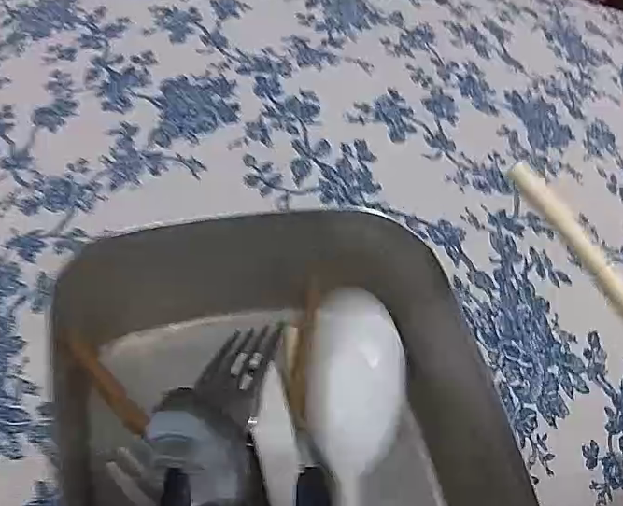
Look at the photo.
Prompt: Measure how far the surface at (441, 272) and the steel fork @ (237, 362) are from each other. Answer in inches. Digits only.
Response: 3

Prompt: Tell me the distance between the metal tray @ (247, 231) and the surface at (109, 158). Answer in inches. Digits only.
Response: 5

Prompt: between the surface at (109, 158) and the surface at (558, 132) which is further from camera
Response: surface at (558, 132)

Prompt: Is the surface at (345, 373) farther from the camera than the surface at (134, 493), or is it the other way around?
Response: surface at (345, 373)

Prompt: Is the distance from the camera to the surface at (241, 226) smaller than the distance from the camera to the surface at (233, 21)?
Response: Yes

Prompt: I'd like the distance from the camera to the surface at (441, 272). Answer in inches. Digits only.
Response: 7

